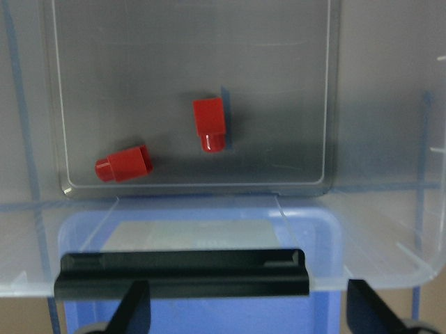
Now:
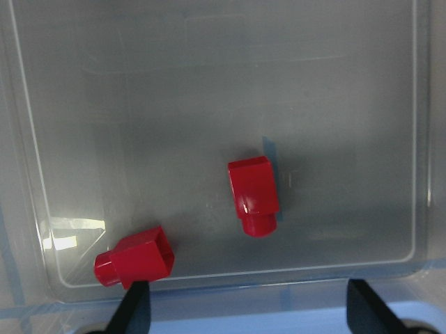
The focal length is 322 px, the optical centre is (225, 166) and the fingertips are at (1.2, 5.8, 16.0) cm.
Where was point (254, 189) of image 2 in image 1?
[210, 117]
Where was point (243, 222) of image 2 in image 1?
[202, 140]
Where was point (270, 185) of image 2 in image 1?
[221, 114]
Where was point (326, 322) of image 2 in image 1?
[258, 216]
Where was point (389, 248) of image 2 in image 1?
[306, 173]
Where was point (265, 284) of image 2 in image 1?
[217, 195]
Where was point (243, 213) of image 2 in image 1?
[202, 133]
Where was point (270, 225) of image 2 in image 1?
[220, 144]
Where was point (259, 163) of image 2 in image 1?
[215, 101]
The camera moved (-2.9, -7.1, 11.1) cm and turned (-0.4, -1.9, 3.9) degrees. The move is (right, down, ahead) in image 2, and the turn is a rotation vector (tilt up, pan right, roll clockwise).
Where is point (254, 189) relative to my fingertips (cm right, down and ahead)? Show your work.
Match in image 1: (210, 117)
Lens distortion: small
Corrected for the turn = (210, 117) rotated by (0.4, 1.9, -3.9) degrees = (217, 116)
Parallax in y = 116 - 189 = -73 px
Pixels from centre = 116 - 166 = -50 px
Depth = (focal length * move down - pixels from centre * move ahead) / parallax = (322 * (-7.1) - (-50) * 11.1) / (-73) = (-2286.2 - (-555)) / (-73) = -1731.2 / (-73) = 23.7 cm
Right of the camera = (x - centre x) * depth / focal length = (254 - 225) * 23.7 / 322 = 2.1 cm
Down from the camera = (y - centre y) * depth / focal length = (189 - 166) * 23.7 / 322 = 1.7 cm
From the fingertips = (right, down, depth) - fingertips = (2.1, 1.7, 23.7) - (1.2, 5.8, 16.0) = (0.9, -4.1, 7.7) cm
Between the fingers? no
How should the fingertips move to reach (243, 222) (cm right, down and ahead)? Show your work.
Match in image 1: (202, 140)
Lens distortion: small
Corrected for the turn = (202, 140) rotated by (0.4, 1.9, -3.9) degrees = (211, 139)
Parallax in y = 139 - 222 = -83 px
Pixels from centre = 139 - 166 = -27 px
Depth = (focal length * move down - pixels from centre * move ahead) / parallax = (322 * (-7.1) - (-27) * 11.1) / (-83) = (-2286.2 - (-299.7)) / (-83) = -1986.5 / (-83) = 23.9 cm
Right of the camera = (x - centre x) * depth / focal length = (243 - 225) * 23.9 / 322 = 1.3 cm
Down from the camera = (y - centre y) * depth / focal length = (222 - 166) * 23.9 / 322 = 4.2 cm
From the fingertips = (right, down, depth) - fingertips = (1.3, 4.2, 23.9) - (1.2, 5.8, 16.0) = (0.1, -1.6, 7.9) cm
Between the fingers? no
